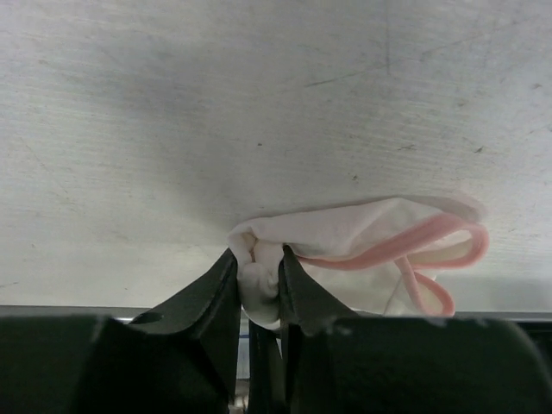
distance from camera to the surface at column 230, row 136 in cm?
9.7
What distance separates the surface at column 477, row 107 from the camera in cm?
9.2
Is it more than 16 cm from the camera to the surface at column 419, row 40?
no
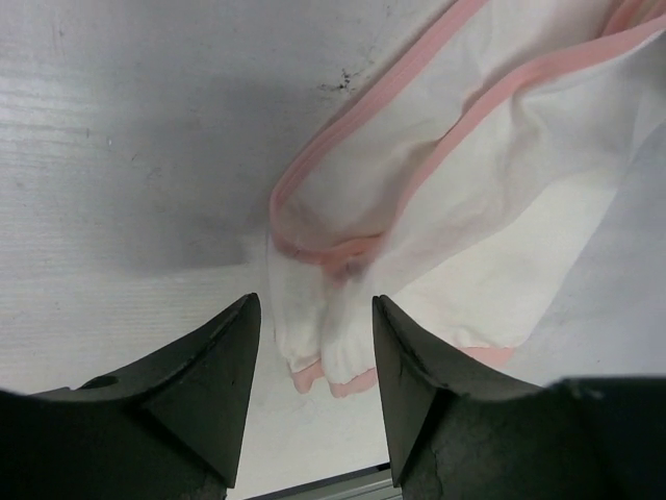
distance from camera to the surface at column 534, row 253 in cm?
21.3
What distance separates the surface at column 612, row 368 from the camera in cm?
40.3
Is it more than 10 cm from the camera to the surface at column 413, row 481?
no
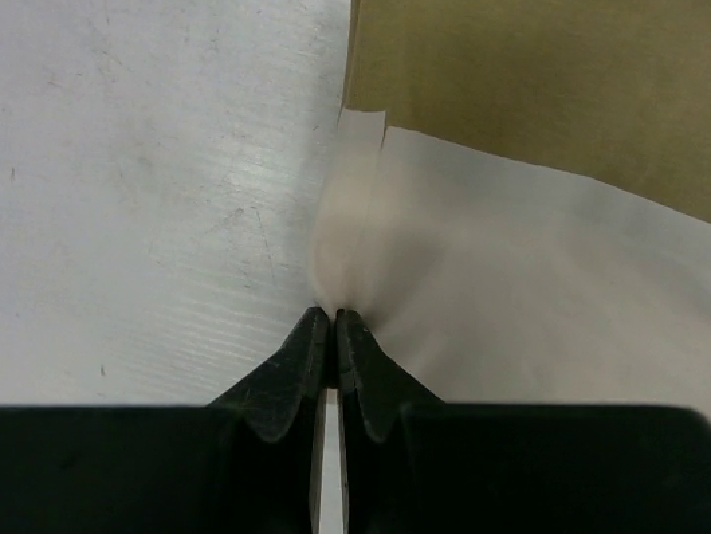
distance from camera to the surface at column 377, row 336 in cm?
15.2
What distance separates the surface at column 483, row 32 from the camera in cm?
11.7
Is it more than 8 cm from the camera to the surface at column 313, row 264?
yes
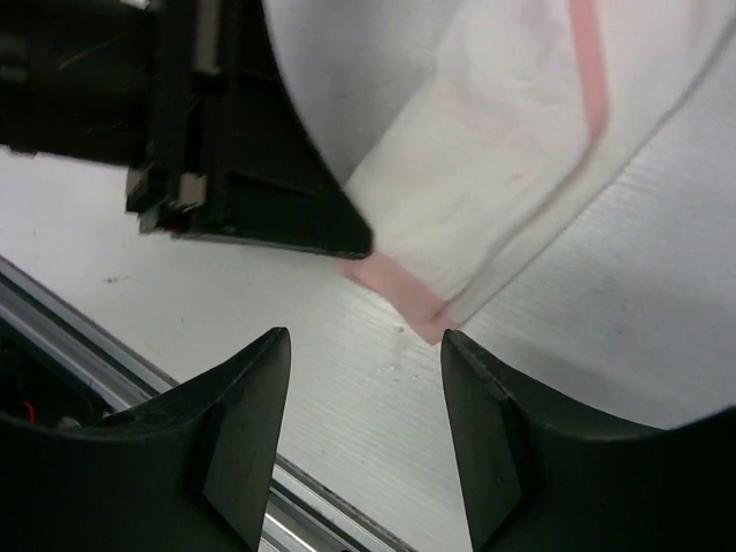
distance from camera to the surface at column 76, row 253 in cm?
34.2
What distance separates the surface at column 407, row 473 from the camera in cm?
23.9
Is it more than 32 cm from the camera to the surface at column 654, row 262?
no
